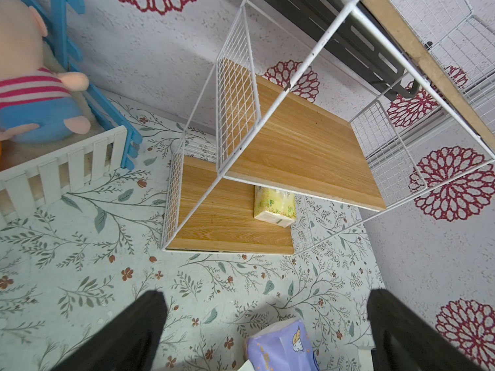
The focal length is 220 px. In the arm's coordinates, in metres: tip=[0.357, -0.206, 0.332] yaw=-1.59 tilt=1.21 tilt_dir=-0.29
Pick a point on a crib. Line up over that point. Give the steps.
Crib: at (12, 185)
Going straight down, the gripper lands at: (137, 338)
Gap right in the image ≈ -0.185 m
Gap up in the image ≈ 0.125 m
Image right, in the arm's axes = (cos(yaw), sin(yaw)) = (cos(-1.59), sin(-1.59)) = (-0.019, -1.000)
Image up, in the arm's axes = (-sin(yaw), cos(yaw)) = (1.000, -0.019)
Move = gap right × image right + gap up × image up = -0.185 × (-0.019, -1.000) + 0.125 × (1.000, -0.019) = (0.129, 0.183) m
Goal = tip + move = (0.357, -0.206) + (0.129, 0.183) = (0.486, -0.023) m
Length of the move = √(0.129² + 0.183²) = 0.224 m
Lined up already (within 0.02 m)? 0.224 ≥ 0.02, so no
